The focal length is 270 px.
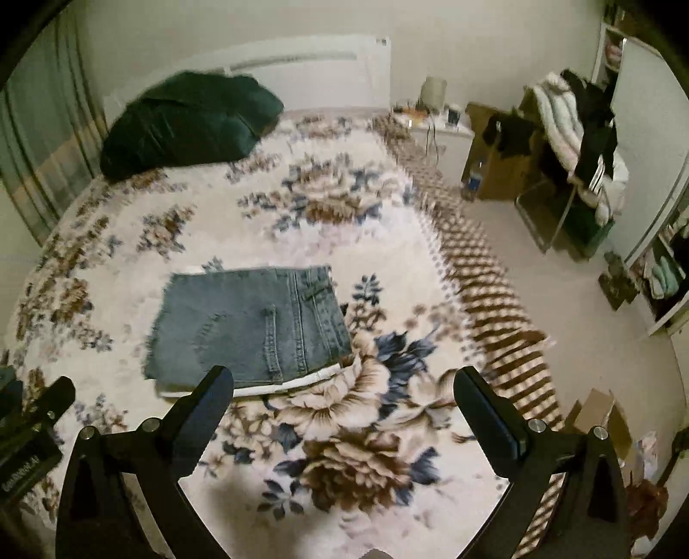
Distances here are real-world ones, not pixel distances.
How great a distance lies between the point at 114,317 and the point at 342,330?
53.9 centimetres

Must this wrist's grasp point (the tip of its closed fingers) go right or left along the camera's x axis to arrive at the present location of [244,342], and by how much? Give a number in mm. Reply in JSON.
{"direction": "left", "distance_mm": 145}

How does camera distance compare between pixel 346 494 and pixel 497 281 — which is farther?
pixel 497 281

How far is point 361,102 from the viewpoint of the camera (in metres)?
1.270

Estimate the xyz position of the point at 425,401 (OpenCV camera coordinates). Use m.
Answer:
(0.132, 0.176, 0.382)

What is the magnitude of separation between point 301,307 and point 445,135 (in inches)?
54.64

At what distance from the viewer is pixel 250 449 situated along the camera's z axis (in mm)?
336

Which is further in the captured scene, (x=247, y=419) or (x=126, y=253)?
(x=126, y=253)

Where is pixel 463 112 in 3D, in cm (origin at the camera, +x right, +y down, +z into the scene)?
(80.3, -118.3, 133.3)

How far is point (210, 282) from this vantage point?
1.375 ft

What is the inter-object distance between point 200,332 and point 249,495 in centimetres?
26.7

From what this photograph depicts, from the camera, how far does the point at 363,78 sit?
3.791 ft

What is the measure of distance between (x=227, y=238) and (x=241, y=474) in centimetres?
51.6

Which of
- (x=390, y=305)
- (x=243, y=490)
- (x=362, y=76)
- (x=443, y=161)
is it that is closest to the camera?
(x=243, y=490)

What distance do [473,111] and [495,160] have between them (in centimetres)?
41.5

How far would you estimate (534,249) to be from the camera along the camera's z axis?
136.0 centimetres

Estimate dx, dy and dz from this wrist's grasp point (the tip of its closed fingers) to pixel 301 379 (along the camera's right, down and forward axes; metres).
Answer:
(-0.063, 0.096, 0.248)

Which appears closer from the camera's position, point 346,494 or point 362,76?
point 346,494

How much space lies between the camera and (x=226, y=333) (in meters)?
0.372

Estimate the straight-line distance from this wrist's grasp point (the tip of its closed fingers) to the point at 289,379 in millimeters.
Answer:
262

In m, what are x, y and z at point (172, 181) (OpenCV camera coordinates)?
(-0.633, -0.410, 0.781)

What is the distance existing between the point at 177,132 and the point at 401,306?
3.389 ft

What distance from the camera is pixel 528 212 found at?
153.6 centimetres

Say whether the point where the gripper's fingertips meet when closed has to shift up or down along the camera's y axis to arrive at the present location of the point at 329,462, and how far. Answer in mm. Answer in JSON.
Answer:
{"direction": "down", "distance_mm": 216}

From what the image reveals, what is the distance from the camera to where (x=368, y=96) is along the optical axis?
4.078 ft

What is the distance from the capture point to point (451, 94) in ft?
4.248

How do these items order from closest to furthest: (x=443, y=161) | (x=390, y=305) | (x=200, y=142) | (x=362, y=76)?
(x=390, y=305) < (x=200, y=142) < (x=362, y=76) < (x=443, y=161)
